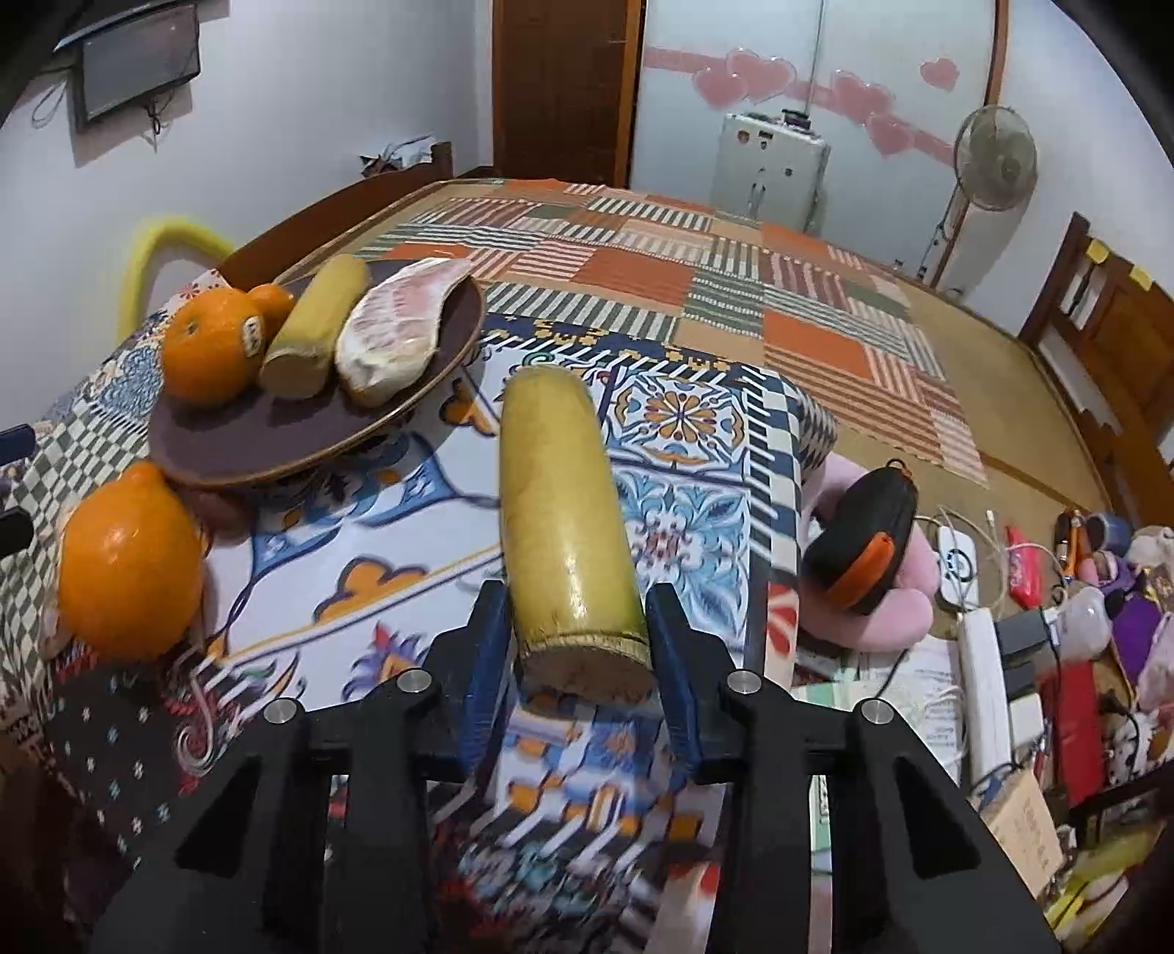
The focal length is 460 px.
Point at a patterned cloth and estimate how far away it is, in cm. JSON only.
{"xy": [617, 260], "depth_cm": 71.7}
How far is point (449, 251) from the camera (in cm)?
73.5
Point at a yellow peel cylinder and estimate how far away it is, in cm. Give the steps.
Position in the image: (564, 541)
Edges: (503, 547), (623, 527)
Span in the image = sqrt((623 - 503)^2 + (547 - 527)^2) = 122 px
Real span: about 3.4 cm
Depth = focal length * real span / span in the image = 460 * 3.4 / 122 = 12.8 cm
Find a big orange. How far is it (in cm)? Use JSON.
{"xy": [213, 343], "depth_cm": 15.5}
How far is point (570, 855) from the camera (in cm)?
9.1
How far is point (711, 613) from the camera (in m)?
0.14
